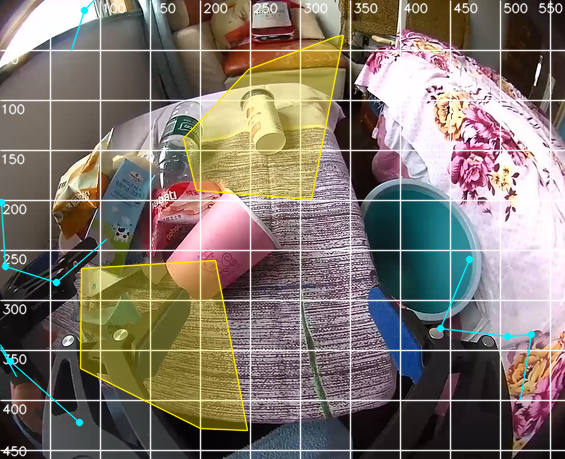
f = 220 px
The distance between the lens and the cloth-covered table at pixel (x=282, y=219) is 23.6 centimeters.
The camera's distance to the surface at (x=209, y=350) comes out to 17.1 centimeters.
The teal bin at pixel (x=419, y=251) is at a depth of 39.4 centimeters.
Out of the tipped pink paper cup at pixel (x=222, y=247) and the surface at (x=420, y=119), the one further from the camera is the surface at (x=420, y=119).
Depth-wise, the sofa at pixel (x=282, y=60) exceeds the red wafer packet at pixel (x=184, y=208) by 62.6 centimeters.
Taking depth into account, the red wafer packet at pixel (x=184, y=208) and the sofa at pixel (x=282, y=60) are 102.8 centimeters apart.
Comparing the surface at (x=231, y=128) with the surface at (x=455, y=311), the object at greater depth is the surface at (x=231, y=128).
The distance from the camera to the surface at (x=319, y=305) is 18.7 centimeters.
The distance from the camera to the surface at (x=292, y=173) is 27.3 centimeters.
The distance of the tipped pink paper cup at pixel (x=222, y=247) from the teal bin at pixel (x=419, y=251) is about 41.9 centimeters.
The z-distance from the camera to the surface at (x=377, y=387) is 14.0 centimeters.
